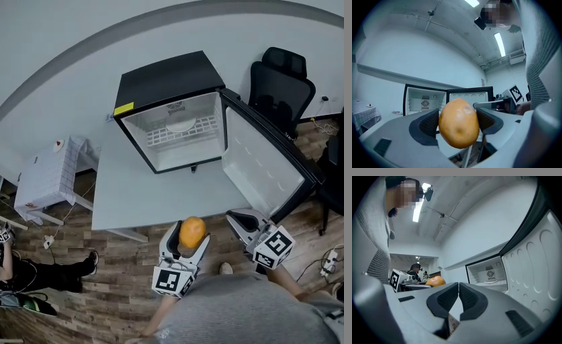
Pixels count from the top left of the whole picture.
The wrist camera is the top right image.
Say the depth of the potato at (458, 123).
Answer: 2.7in
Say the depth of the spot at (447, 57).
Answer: 56.1in
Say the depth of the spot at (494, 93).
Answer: 106.6in
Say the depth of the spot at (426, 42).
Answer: 40.2in
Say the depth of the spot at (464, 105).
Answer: 3.8in
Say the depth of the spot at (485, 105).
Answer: 5.5in
